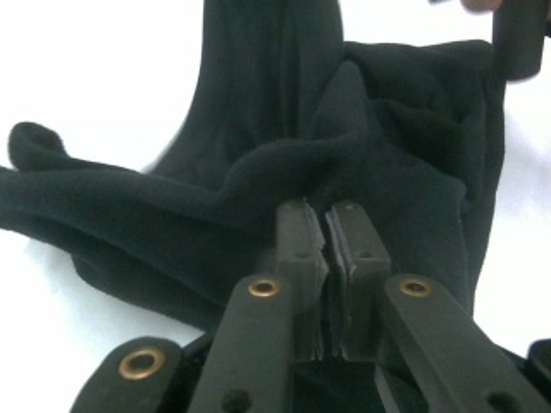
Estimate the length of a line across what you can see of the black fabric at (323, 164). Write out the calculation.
Physical size ≈ 27.6 cm
Endpoints: (12, 164), (500, 164)
Size in the image = 500 - 12 = 488 px
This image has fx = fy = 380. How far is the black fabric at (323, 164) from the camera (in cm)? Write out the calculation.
Distance = focal length · physical size / size in the image = 380 · 27.6 / 488 = 21.5 cm
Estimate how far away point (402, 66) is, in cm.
21.0
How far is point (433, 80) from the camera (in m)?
0.21
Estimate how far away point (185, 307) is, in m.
0.16
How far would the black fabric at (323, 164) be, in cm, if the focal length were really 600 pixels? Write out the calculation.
Distance = focal length · physical size / size in the image = 600 · 27.6 / 488 = 33.9 cm
